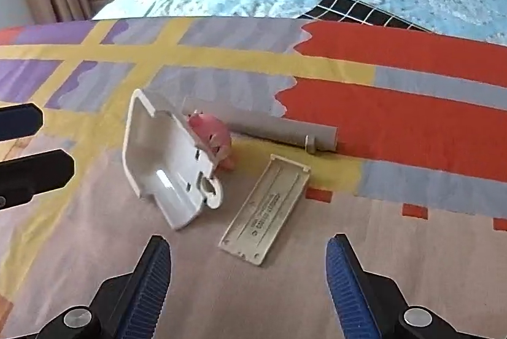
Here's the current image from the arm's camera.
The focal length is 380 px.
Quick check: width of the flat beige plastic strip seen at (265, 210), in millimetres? 21
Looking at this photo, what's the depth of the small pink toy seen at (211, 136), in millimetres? 163
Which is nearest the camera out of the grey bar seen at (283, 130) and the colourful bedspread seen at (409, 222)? colourful bedspread
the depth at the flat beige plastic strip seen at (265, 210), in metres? 0.162
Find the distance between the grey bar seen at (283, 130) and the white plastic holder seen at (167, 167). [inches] 2.3
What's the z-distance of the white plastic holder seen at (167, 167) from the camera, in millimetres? 171
